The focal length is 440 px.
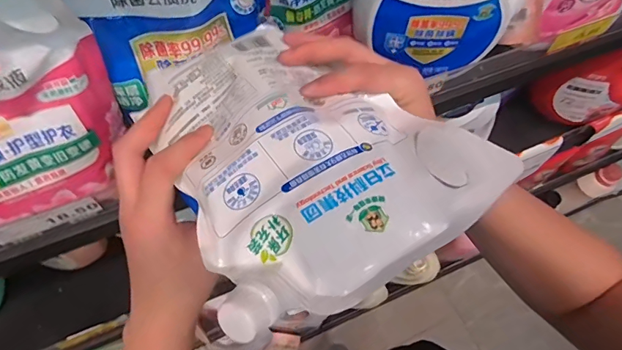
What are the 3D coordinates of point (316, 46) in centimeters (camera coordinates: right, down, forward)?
(0.5, -10.1, 34.4)

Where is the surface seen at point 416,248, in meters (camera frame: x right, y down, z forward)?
(0.060, 0.042, 0.250)

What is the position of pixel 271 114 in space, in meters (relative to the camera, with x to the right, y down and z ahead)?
(-0.027, -0.040, 0.293)

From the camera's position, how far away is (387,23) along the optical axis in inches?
17.12

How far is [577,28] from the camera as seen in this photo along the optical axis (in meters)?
0.538

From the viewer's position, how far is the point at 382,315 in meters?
1.753

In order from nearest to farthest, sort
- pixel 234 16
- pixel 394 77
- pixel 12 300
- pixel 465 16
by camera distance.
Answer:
pixel 394 77 → pixel 234 16 → pixel 465 16 → pixel 12 300

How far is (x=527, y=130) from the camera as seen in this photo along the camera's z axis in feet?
3.540

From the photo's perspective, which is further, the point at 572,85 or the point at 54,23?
the point at 572,85

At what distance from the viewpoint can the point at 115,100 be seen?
385mm

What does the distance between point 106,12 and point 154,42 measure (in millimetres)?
42

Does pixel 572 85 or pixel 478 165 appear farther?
pixel 572 85

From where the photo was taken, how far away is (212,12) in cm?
37.0

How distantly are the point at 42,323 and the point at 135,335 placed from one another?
0.593 meters

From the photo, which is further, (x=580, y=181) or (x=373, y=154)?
(x=580, y=181)

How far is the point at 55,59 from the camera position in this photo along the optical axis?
30.9cm

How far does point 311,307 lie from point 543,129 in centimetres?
103.8

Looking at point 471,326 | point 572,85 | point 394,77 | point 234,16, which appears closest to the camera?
point 394,77

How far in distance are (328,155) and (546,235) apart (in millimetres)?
268

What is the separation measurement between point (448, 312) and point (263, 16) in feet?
5.436

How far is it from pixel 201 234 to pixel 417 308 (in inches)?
65.95

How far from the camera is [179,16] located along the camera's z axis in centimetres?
35.2

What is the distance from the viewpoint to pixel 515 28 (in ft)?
1.649
